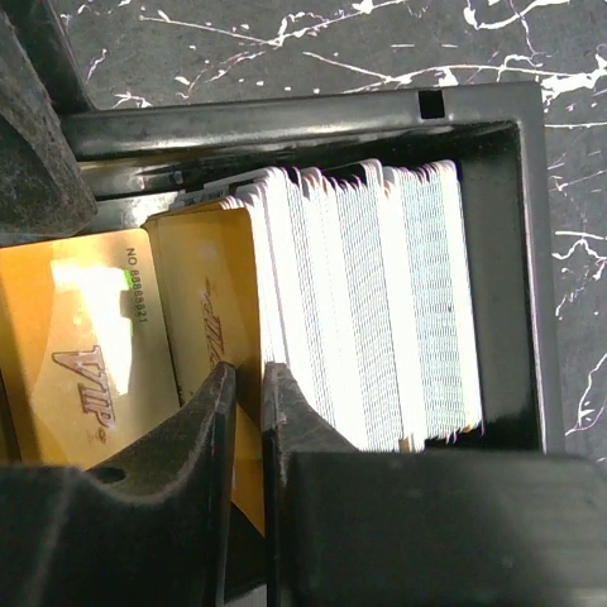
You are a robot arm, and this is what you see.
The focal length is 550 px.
How deep is the orange-gold VIP card at (x=71, y=290) relative to the fingertips, in the gripper's pointing direction? Answer in inches.
Answer: 1.3 in
Sideways adjustment for the orange-gold VIP card at (x=71, y=290)? Answer in inches.
Answer: left by 2.2 in
